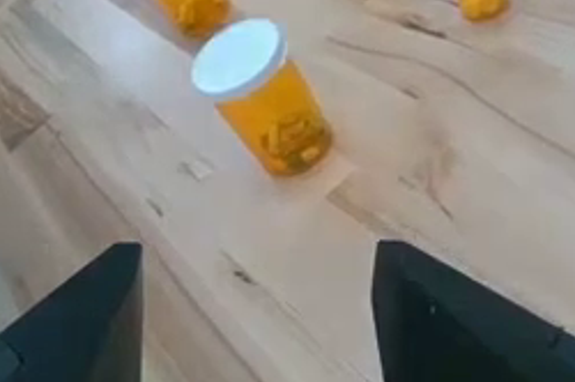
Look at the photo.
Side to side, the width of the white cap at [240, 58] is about 4.4 cm.
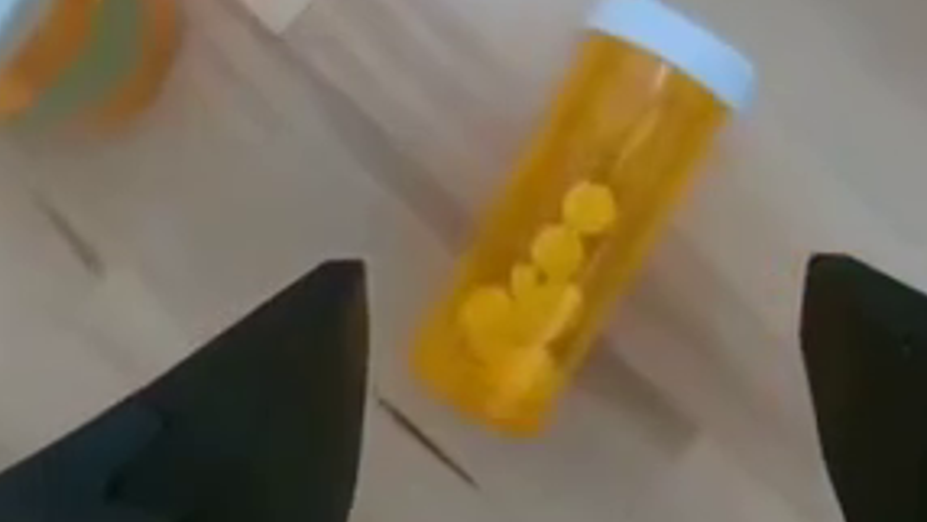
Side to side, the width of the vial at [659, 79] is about 2.2 cm.
